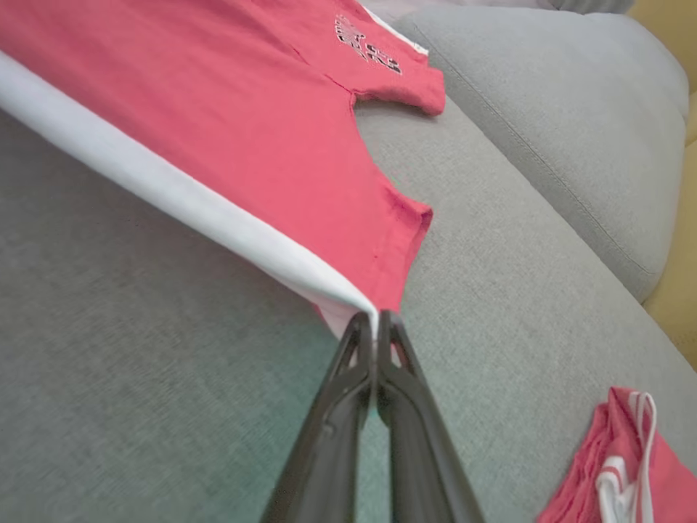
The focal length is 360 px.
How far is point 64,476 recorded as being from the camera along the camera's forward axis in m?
0.119

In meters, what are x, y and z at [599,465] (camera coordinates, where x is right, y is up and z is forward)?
(0.127, -0.104, 0.173)

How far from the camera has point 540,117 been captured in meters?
0.483

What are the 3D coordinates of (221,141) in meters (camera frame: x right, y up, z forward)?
(-0.059, 0.056, 0.171)

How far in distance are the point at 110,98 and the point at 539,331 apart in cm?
25.8

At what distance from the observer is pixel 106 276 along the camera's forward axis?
146mm

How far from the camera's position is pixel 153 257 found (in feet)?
0.507

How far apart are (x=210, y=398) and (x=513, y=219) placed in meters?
0.241

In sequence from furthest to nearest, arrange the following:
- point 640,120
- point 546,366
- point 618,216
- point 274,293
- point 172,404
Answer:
point 640,120 → point 618,216 → point 546,366 → point 274,293 → point 172,404

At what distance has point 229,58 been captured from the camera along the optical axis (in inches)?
7.86

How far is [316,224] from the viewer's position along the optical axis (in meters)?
0.174

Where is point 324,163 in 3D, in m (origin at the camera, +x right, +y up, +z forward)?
(-0.013, 0.053, 0.195)

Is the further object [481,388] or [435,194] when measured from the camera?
[435,194]

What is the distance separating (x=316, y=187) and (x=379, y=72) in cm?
13.9

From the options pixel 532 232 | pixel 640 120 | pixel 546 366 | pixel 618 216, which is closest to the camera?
pixel 546 366

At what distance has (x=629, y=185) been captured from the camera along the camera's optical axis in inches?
19.88

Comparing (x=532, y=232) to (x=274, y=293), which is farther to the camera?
(x=532, y=232)

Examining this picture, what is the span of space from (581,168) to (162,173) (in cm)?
52.1

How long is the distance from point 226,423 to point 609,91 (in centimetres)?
84.7

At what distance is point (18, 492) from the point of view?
0.114 metres

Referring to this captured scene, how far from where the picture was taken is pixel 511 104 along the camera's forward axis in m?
0.479

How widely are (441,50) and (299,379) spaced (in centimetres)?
50.8

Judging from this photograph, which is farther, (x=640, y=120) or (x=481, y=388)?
(x=640, y=120)
